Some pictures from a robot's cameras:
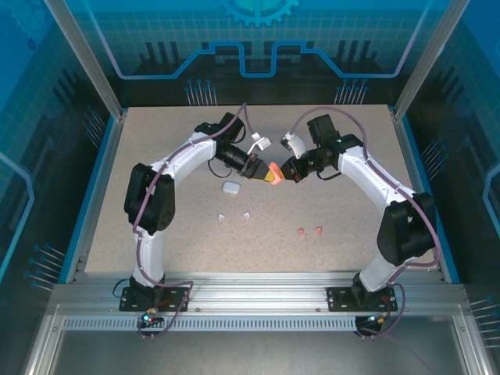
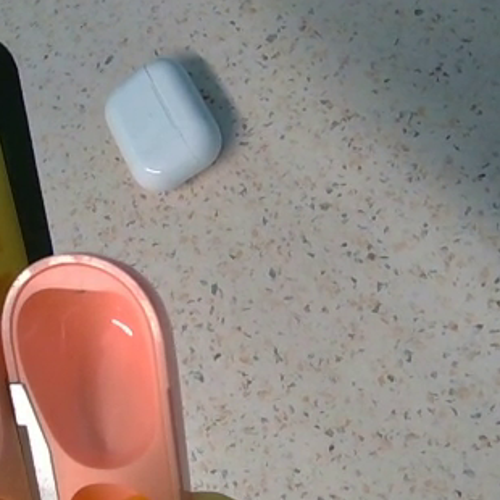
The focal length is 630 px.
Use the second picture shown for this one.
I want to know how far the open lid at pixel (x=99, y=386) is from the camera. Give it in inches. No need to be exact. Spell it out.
Three inches.
